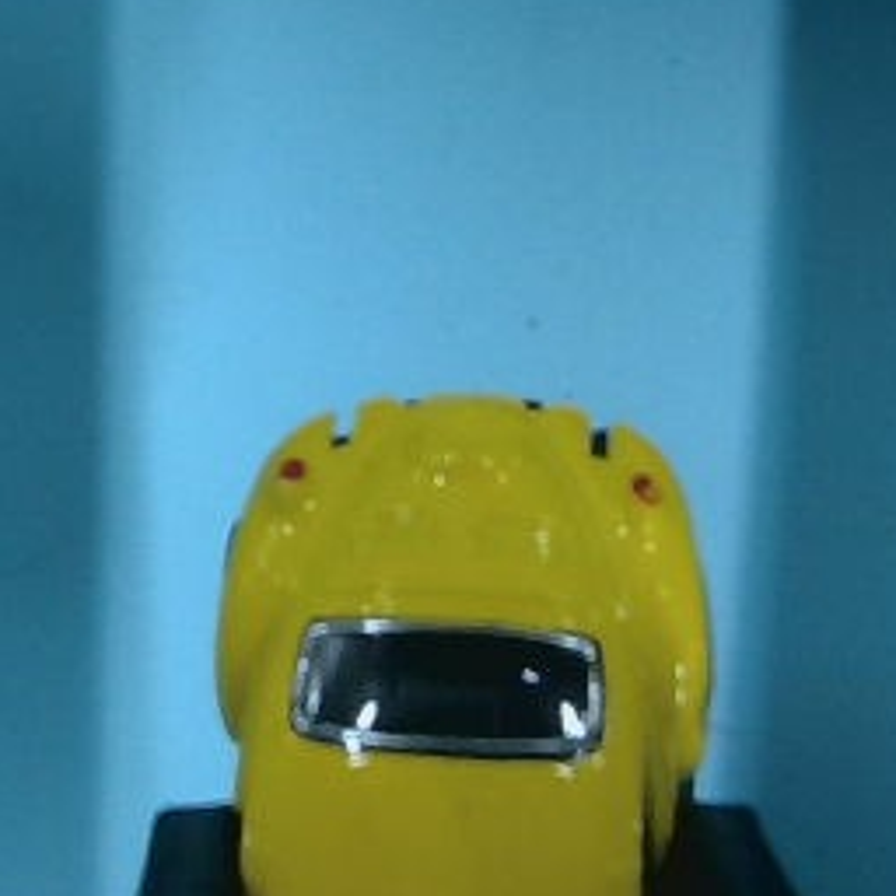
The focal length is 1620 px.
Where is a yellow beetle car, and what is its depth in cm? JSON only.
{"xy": [460, 645], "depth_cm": 14.3}
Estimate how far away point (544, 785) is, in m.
0.141
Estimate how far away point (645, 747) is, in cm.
14.6
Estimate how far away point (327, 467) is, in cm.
15.9
